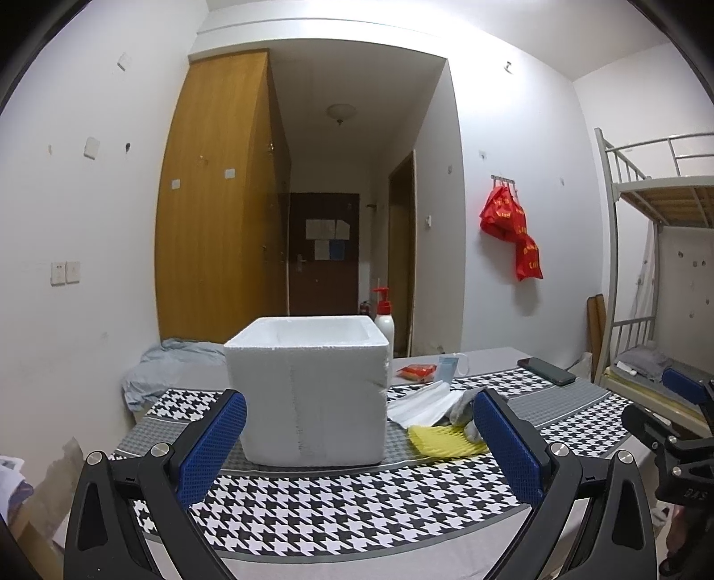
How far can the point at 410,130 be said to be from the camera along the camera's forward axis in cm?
211.6

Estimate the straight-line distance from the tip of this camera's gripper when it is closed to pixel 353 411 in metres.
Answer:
0.171

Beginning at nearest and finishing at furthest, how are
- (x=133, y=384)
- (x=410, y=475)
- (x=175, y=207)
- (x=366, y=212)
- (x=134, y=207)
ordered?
(x=410, y=475) < (x=133, y=384) < (x=134, y=207) < (x=175, y=207) < (x=366, y=212)

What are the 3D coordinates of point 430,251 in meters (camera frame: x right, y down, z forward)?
(0.531, -0.436, 1.960)

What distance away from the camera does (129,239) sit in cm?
100.0

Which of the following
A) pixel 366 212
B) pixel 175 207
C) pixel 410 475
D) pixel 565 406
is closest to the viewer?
pixel 410 475

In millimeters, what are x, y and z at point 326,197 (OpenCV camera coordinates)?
(-474, -1653, 3773)

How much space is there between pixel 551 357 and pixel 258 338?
2141 mm

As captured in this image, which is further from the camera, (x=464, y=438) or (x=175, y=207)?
(x=175, y=207)

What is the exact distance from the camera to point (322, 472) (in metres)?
0.288

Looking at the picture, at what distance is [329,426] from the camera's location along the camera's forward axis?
28.4 centimetres

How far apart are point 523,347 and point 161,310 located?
2350mm

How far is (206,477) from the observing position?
7.1cm

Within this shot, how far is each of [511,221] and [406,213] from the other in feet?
5.218

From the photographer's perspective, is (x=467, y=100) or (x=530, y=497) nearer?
(x=530, y=497)

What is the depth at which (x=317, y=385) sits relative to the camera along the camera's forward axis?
0.275 m

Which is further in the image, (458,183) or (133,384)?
(458,183)

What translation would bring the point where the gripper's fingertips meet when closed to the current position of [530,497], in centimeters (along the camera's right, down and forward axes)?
(5.3, 2.3, -7.3)

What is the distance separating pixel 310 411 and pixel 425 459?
0.163 m

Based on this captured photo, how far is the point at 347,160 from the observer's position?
3.630m

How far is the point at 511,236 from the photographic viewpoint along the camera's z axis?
1.409 meters

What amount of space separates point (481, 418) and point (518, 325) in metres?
1.814

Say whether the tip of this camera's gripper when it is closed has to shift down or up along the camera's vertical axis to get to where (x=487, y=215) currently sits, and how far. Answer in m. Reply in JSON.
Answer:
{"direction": "up", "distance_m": 0.571}

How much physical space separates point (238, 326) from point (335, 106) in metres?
2.177

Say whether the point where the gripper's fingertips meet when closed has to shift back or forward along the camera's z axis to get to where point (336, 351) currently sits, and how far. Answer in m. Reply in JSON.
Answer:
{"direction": "forward", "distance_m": 0.141}

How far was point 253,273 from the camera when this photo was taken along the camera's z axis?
5.574 ft

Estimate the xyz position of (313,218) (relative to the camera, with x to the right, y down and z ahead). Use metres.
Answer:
(-0.663, -1.331, 3.793)
